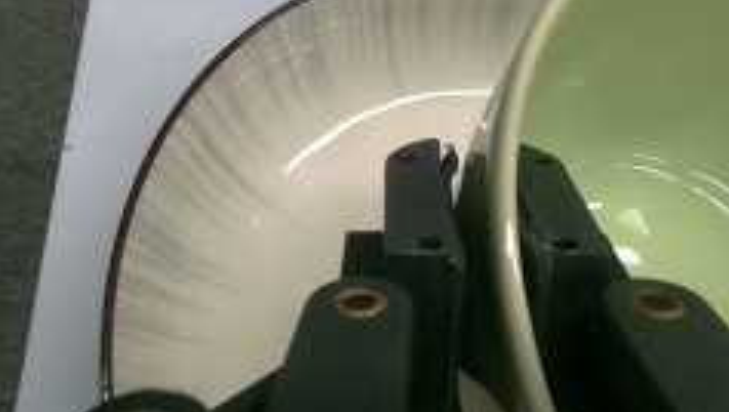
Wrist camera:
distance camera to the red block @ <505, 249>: Not in frame.
plate pixel: <272, 146>
